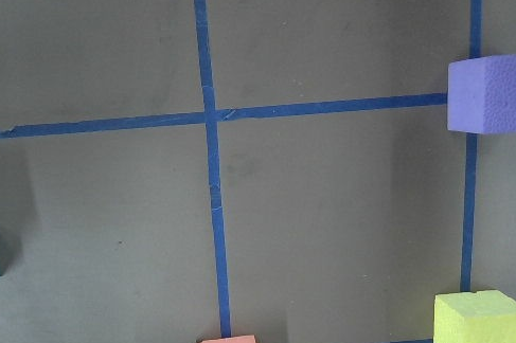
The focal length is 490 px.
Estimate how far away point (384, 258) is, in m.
0.473
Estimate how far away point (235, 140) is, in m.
0.445
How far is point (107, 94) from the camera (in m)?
0.434
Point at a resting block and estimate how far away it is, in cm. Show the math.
Location: (499, 93)
Opposite edges: (503, 55), (503, 132)
Apparent size = 132 - 55 = 77 px
Real size ≈ 5.8 cm
Distance = focal length * real size / apparent size = 490 * 5.8 / 77 = 36.9 cm
